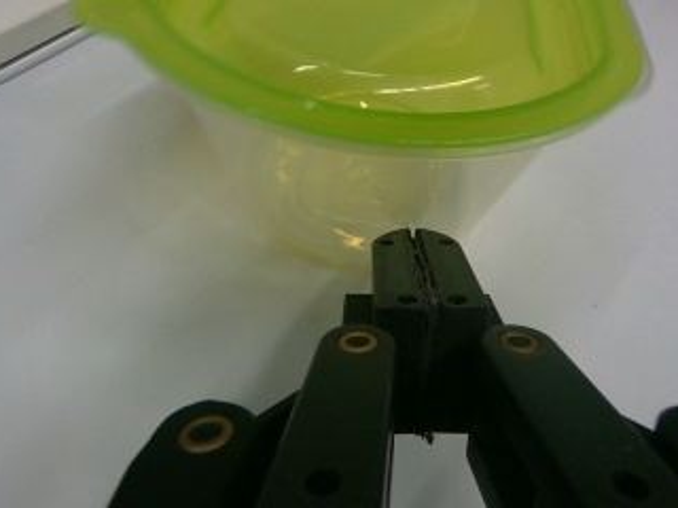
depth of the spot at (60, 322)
approx. 0.126m

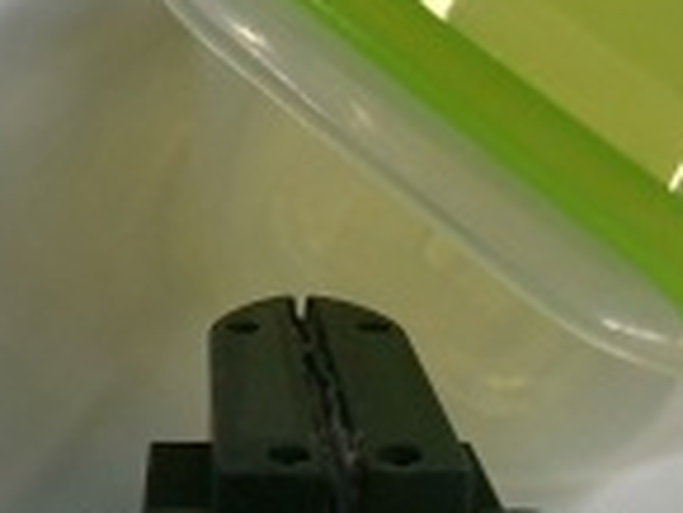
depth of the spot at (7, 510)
approx. 0.114m

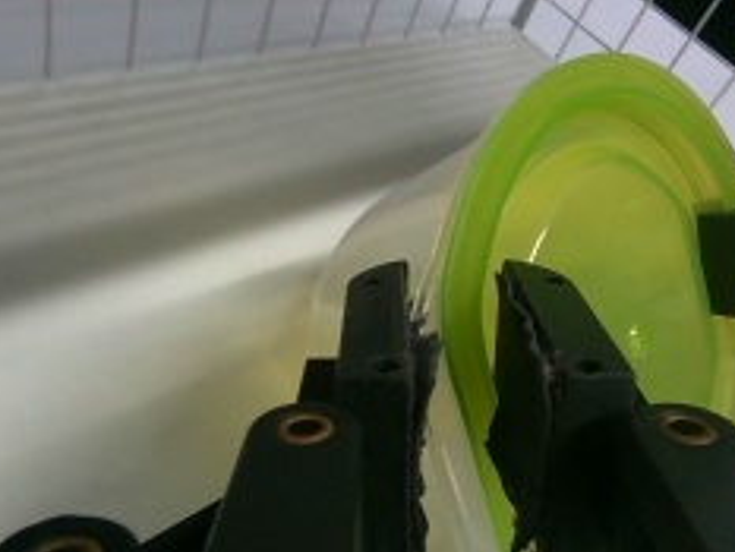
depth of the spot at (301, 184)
approx. 0.219m

